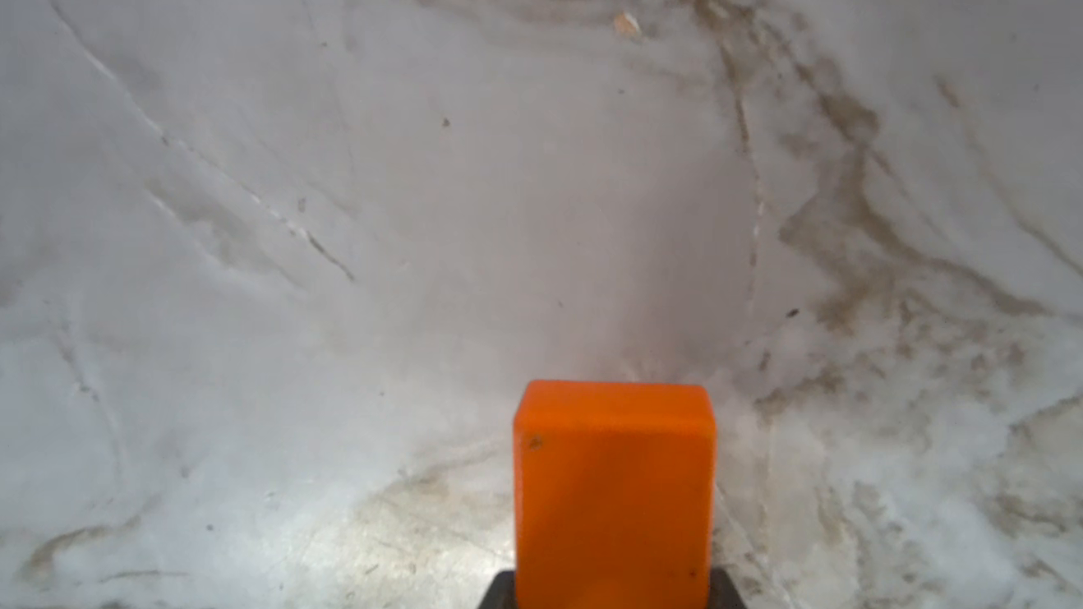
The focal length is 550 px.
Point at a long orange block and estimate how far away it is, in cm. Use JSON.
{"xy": [615, 446], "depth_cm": 7.8}
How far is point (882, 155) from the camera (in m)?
0.116
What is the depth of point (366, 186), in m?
0.117
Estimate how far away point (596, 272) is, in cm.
11.9
